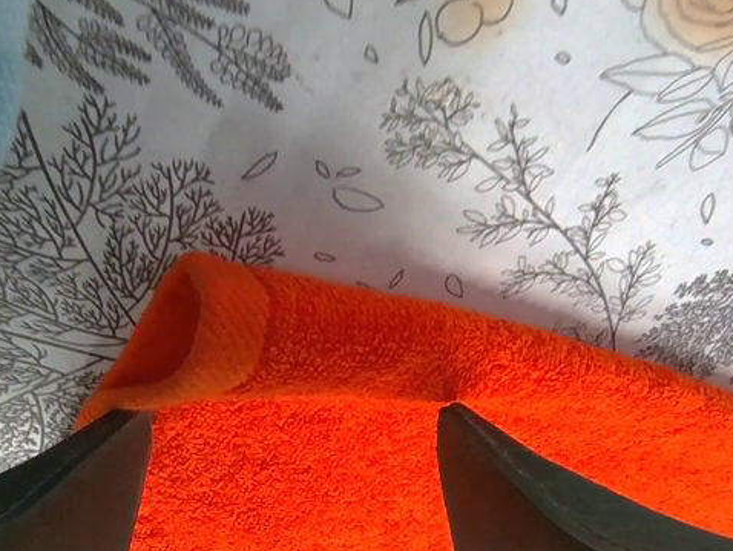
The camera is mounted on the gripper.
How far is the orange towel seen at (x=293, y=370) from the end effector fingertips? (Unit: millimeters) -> Roughly 22 millimeters.
